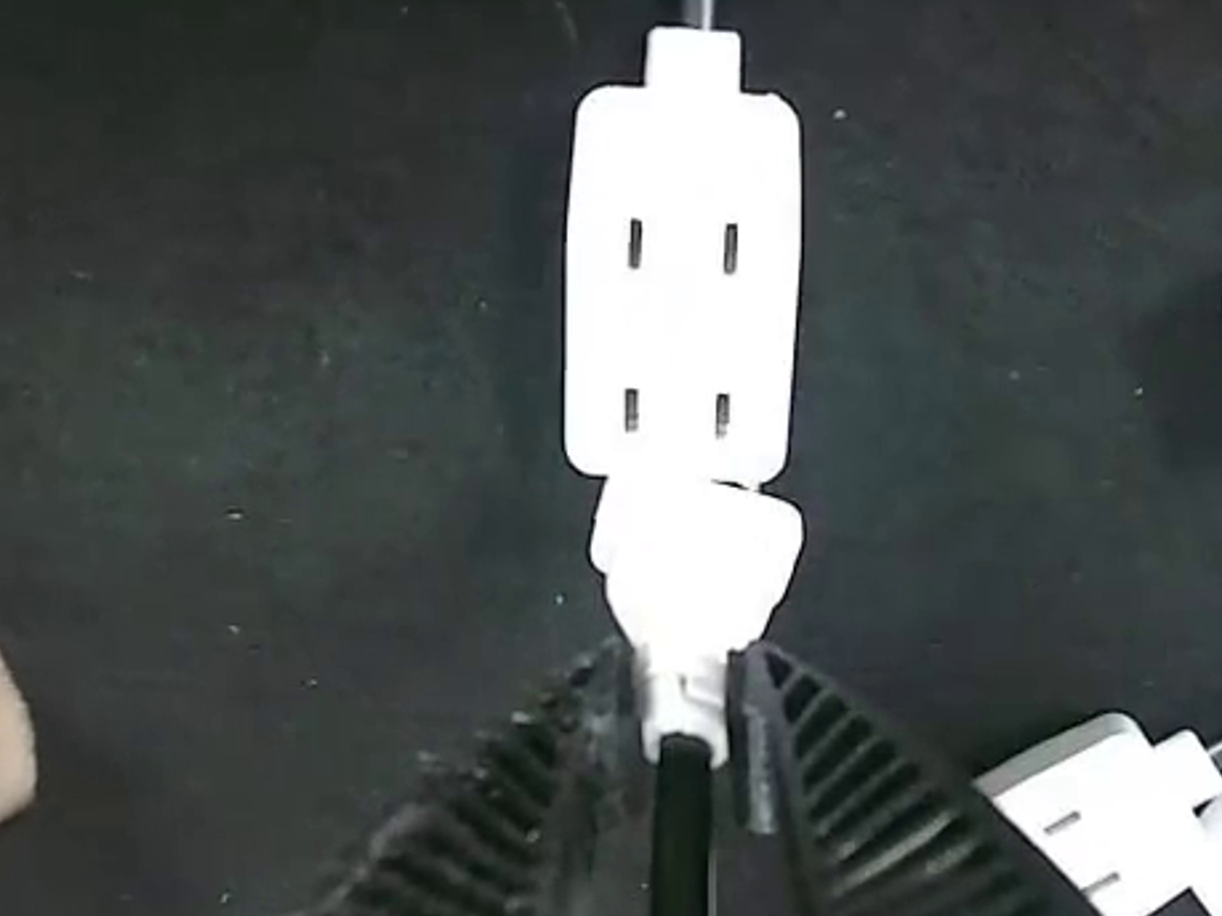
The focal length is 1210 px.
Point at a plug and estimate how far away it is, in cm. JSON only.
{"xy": [688, 161], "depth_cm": 14.9}
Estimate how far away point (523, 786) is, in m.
0.11
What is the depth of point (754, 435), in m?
0.15
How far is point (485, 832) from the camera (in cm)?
10.0
